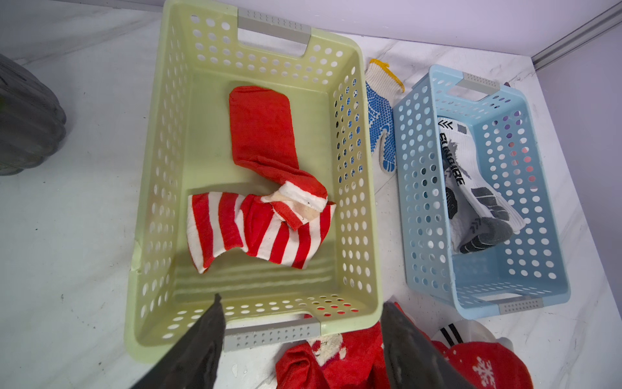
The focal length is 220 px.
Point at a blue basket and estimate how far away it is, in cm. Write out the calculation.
Pixel: (476, 281)
Edge pixels: (399, 201), (544, 176)
Size in pixels = sqrt((544 - 399)^2 + (201 - 176)^2) = 147 px
Actual size ≈ 22.6 cm
Distance from the camera = focal length * actual size / size in pixels = 220 * 22.6 / 147 = 33.8 cm
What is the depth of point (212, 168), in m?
0.27
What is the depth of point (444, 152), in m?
0.36
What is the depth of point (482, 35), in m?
0.47
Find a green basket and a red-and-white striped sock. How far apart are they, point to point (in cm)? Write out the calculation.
Green basket: at (204, 64), depth ≈ 27.2 cm
Red-and-white striped sock: at (232, 220), depth ≈ 21.7 cm
Difference in the image plane ≈ 18.4 cm
Depth difference = 27.2 - 21.7 = 5.5 cm
Distance = sqrt(difference in the image plane^2 + depth difference^2) = sqrt(18.4^2 + 5.5^2) = 19.2 cm
